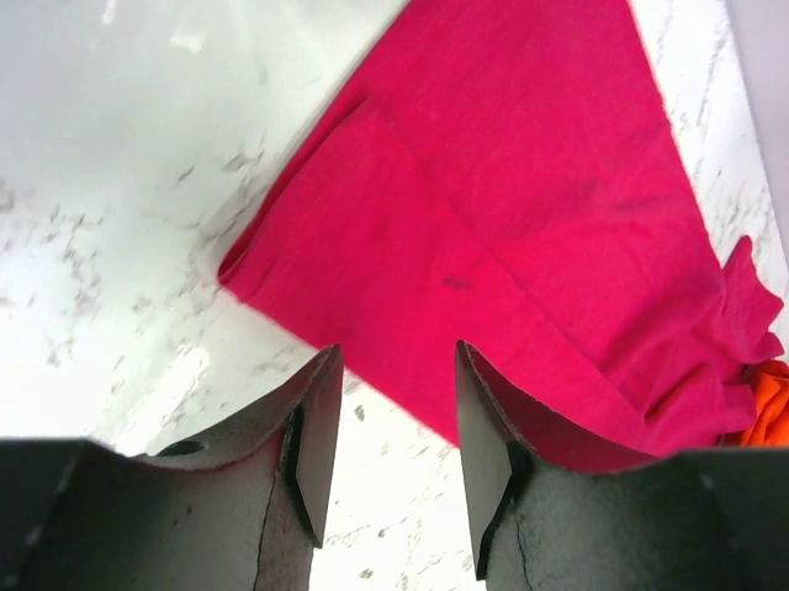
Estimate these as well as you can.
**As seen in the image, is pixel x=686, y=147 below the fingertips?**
No.

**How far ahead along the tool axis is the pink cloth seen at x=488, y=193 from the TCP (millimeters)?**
~155 mm.

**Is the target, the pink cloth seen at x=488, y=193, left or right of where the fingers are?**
Right.

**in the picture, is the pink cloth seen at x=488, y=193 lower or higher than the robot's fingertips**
Higher.

